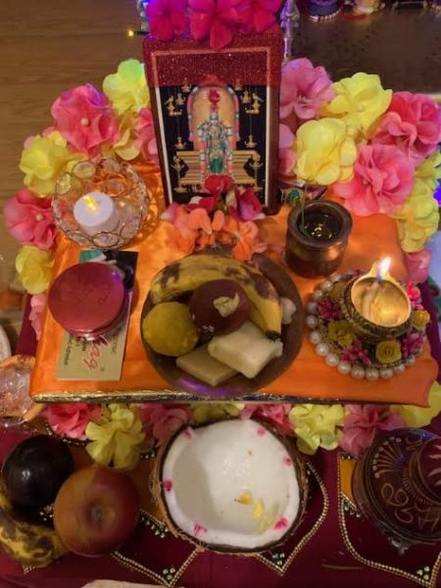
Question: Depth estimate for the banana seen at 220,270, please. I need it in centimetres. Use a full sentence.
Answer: The range from the camera to the banana seen at 220,270 is 75.4 centimetres.

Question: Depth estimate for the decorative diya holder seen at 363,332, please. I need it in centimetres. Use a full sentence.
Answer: The range from the camera to the decorative diya holder seen at 363,332 is 74.3 centimetres.

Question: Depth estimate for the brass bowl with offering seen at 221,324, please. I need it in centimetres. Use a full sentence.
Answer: The range from the camera to the brass bowl with offering seen at 221,324 is 71.4 centimetres.

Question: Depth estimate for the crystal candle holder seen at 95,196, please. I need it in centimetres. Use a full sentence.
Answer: The range from the camera to the crystal candle holder seen at 95,196 is 78.2 centimetres.

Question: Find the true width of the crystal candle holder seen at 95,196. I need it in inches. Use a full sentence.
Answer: To fit around the crystal candle holder seen at 95,196, the fingers should spread 3.7 inches.

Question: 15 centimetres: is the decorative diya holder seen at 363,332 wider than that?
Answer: nope

